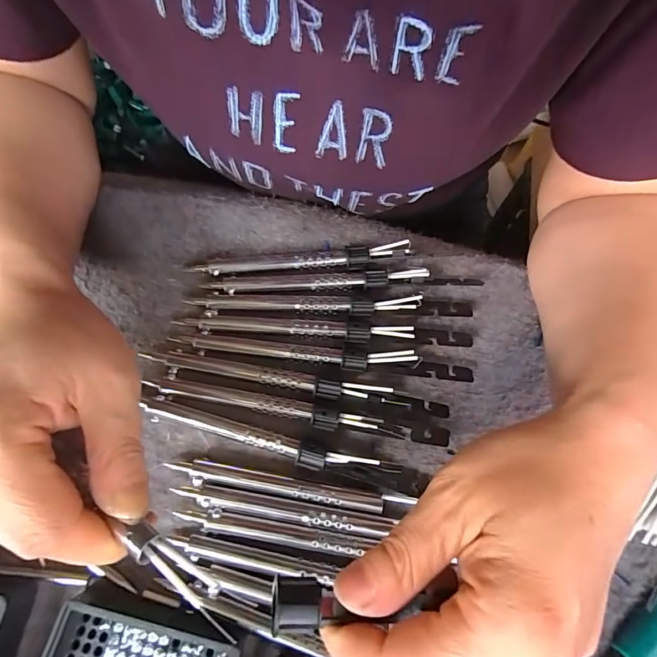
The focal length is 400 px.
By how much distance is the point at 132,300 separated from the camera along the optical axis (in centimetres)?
28.0

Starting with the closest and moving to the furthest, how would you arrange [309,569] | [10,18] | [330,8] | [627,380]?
[627,380]
[330,8]
[309,569]
[10,18]

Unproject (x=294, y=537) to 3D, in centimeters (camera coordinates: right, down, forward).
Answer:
(-1.9, 11.6, 22.3)

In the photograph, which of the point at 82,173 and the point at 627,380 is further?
the point at 82,173

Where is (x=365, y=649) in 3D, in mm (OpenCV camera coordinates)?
(12, 107, 134)

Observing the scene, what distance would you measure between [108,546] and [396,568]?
0.358ft

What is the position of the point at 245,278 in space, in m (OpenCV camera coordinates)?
(-0.059, -0.035, 0.283)

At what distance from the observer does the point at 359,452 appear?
9.89 inches

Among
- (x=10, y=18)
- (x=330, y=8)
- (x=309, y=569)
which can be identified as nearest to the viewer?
(x=330, y=8)

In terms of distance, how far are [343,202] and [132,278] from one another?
162 millimetres

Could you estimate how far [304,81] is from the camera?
0.24m

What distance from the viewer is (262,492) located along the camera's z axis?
0.23 metres

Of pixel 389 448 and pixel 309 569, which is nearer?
pixel 309 569

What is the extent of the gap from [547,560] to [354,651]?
7.1cm

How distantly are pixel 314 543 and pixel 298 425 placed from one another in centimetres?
6.6

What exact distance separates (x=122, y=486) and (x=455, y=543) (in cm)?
13.1

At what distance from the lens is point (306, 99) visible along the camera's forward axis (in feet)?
0.80

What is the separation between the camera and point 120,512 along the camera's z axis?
157mm

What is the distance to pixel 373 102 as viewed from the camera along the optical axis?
0.789 feet

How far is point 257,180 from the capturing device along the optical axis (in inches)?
12.00

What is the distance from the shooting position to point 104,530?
154mm

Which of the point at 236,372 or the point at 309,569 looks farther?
the point at 236,372

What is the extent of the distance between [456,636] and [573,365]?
133mm
